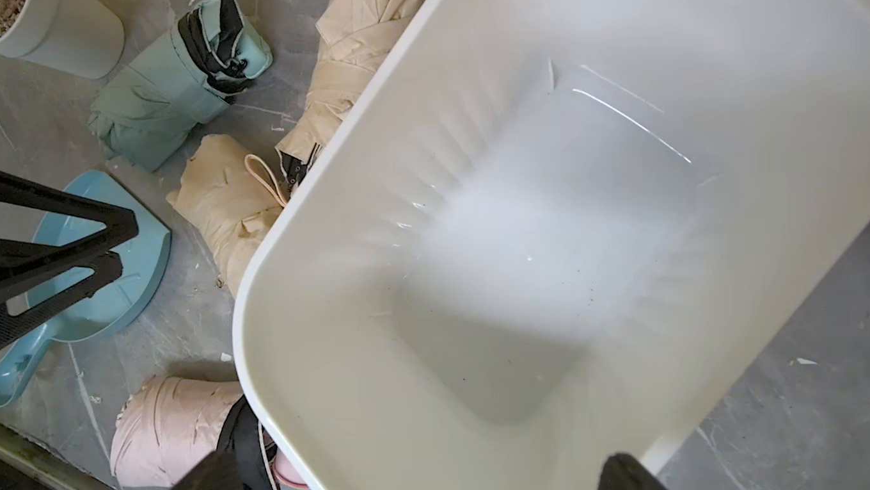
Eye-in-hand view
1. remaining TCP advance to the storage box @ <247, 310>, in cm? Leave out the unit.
9.5
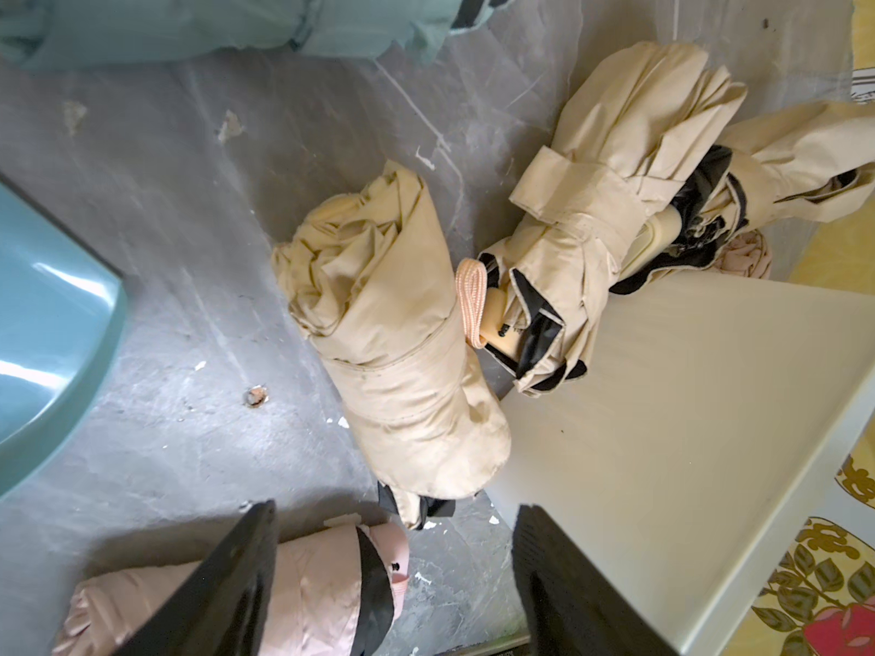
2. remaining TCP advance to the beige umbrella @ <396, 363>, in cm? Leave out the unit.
4.8
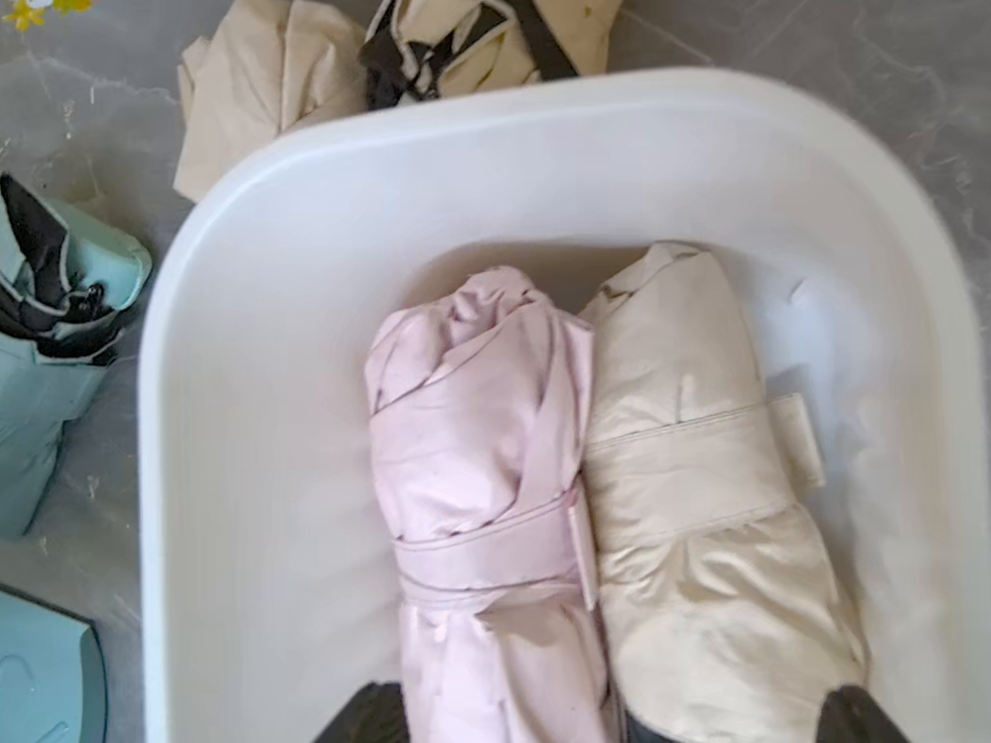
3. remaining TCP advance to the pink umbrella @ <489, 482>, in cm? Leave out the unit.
8.5
